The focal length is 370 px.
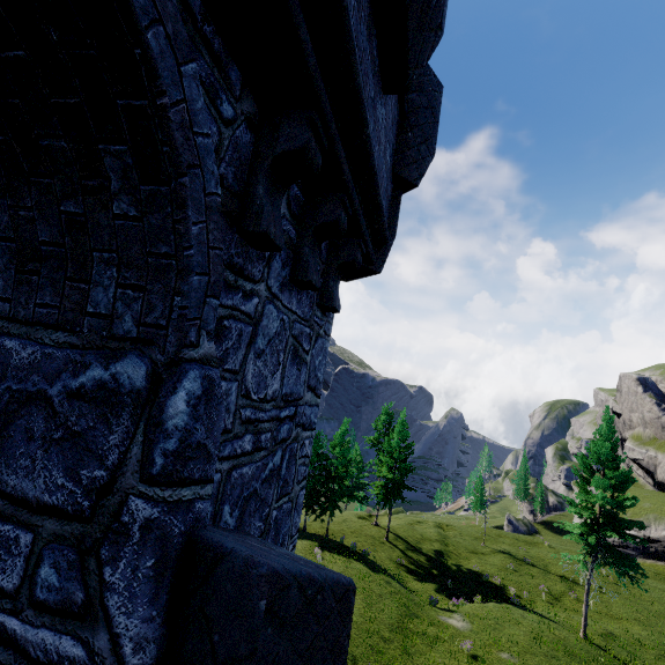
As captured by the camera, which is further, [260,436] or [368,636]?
[368,636]

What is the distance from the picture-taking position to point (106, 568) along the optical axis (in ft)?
5.59

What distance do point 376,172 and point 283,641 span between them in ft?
12.1

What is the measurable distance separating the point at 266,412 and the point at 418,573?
122ft

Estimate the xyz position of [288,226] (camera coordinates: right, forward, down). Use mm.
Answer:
(-369, 3104, -891)

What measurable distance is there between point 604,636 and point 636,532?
29728 mm

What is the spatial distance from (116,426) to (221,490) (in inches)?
40.2

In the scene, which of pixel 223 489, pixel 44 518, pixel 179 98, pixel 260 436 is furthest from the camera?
pixel 260 436

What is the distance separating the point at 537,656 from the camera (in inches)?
802

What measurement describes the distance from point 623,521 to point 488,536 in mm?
23894

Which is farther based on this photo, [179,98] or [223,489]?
[223,489]

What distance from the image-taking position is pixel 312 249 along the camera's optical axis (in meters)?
3.41

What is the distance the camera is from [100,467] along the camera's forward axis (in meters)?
1.80

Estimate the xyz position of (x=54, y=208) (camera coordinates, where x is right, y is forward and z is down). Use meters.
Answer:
(-1.43, 1.91, -0.64)

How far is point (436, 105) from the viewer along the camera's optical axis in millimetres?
5599

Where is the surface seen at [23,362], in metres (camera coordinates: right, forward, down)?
(-1.66, 2.00, 0.16)

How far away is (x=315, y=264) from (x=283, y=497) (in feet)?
8.07

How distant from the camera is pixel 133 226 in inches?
71.6

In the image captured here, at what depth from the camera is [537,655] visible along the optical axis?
20.8m

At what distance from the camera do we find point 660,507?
48.1 meters

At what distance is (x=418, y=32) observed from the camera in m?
3.24

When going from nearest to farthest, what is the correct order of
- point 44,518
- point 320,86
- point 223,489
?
point 44,518, point 320,86, point 223,489

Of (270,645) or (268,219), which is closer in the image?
(270,645)
